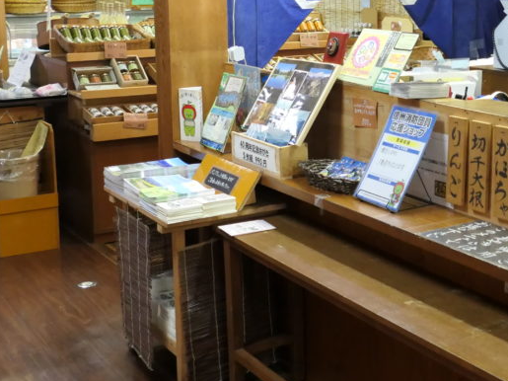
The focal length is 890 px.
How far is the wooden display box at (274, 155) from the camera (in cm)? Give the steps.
Opposite edges: (231, 144), (307, 158)
Real span ≈ 27.0 cm
Apparent span = √((307 − 231)² + (158 − 144)²) = 77 px
Depth = focal length × real span ÷ apparent span = 890 × 27.0 ÷ 77 = 312.1 cm
